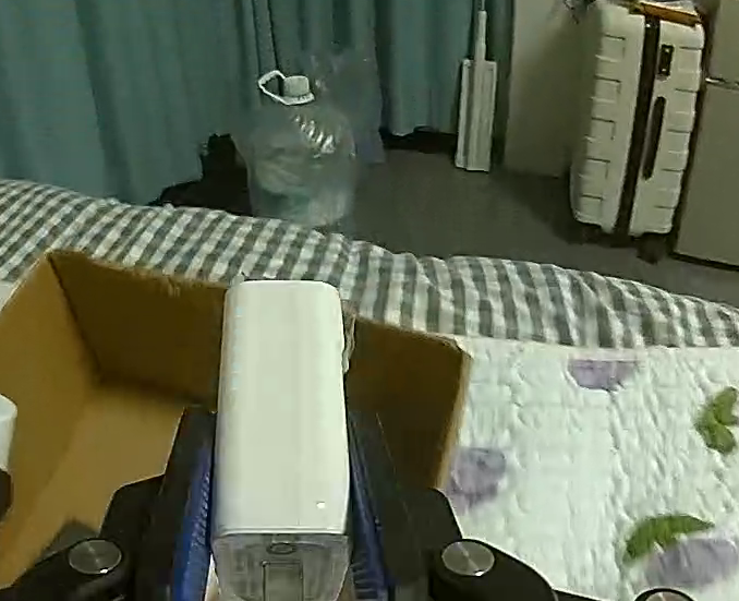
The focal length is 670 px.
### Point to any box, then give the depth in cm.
106,384, 39 cm

